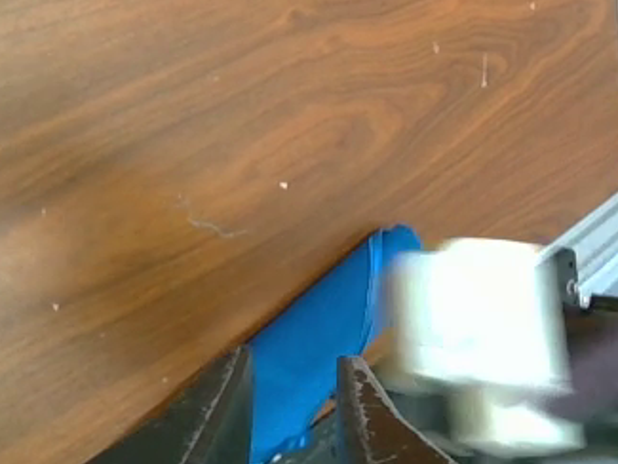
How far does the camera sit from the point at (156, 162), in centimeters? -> That's 38.8cm.
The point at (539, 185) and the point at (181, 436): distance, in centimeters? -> roughly 59.2cm
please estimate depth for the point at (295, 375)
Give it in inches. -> Close to 17.1in.
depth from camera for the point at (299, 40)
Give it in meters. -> I'd estimate 0.440m.
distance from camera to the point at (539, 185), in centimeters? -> Maybe 64.4cm.
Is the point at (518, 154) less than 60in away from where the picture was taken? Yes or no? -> Yes.
